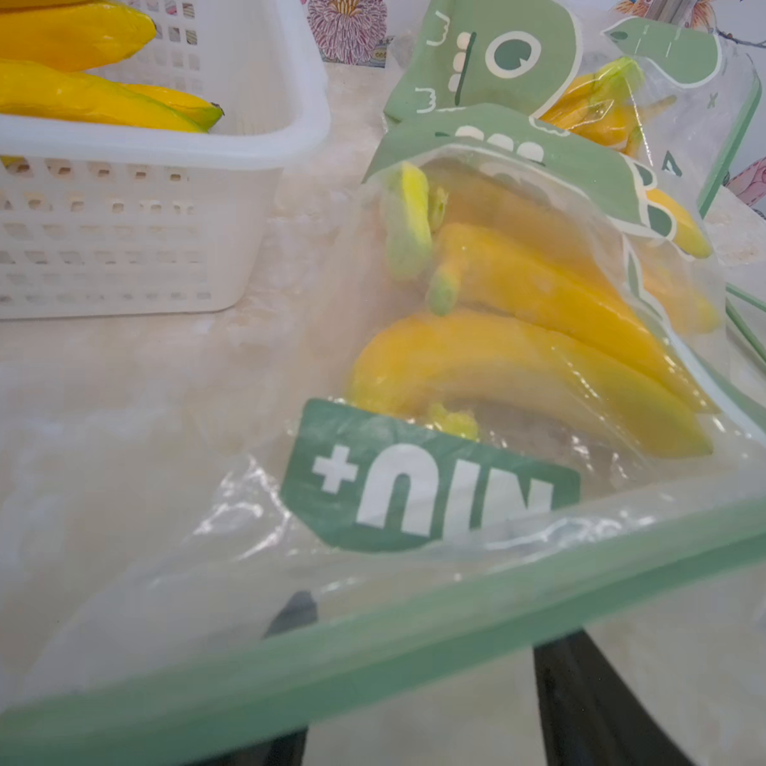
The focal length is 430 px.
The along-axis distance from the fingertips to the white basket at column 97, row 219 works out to 0.093 m.
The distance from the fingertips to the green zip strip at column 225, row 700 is 0.043 m.
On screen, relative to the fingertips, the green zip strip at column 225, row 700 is lower.
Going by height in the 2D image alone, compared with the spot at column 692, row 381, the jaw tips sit lower.
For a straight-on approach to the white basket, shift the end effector 0.114 m left and 0.065 m up.
